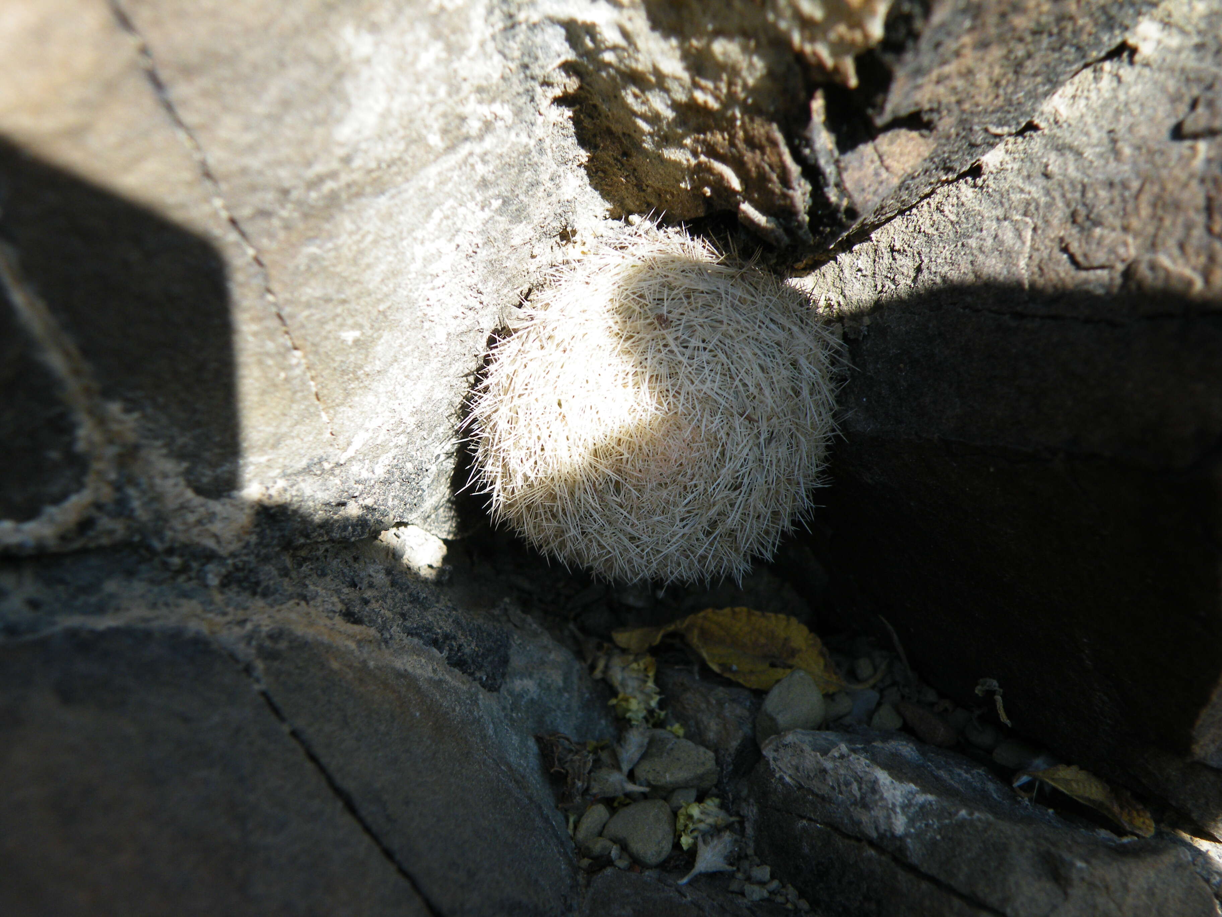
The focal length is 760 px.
farther object (point column 446, row 114 | the dried plant debris at column 744, row 645) - The dried plant debris at column 744, row 645
the small pebble at column 675, row 763 depth from viewpoint - 10.2cm
the cluster of white spines at column 655, row 412 → the dried plant debris at column 744, row 645 length - 4.4cm
further back: the cluster of white spines at column 655, row 412 or point column 69, row 270 - The cluster of white spines at column 655, row 412
more remote of point column 1199, row 350 and point column 636, row 174 - Point column 636, row 174
